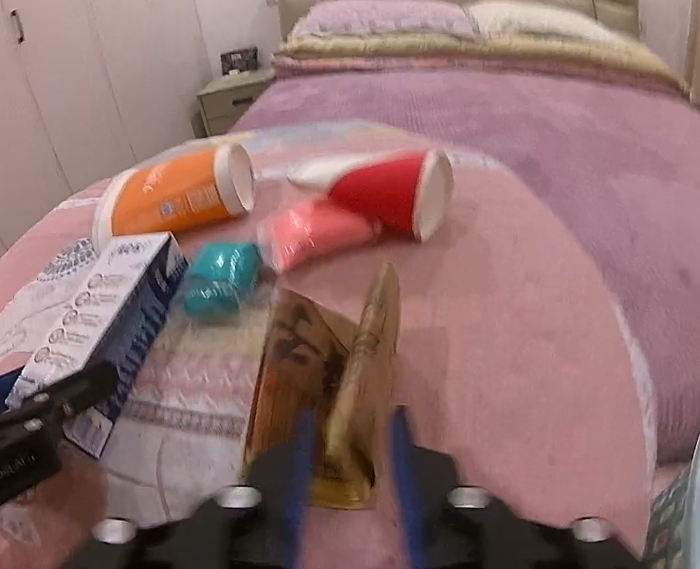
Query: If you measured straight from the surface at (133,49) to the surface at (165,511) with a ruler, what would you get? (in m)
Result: Estimated: 1.876 m.
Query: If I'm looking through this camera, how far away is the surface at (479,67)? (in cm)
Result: 126.5 cm or so.
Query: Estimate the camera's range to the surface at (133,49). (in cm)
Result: About 137.3 cm.
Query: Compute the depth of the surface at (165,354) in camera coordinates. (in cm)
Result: That's 20.6 cm.
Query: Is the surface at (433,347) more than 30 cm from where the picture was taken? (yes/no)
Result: No
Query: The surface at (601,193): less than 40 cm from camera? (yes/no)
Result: No
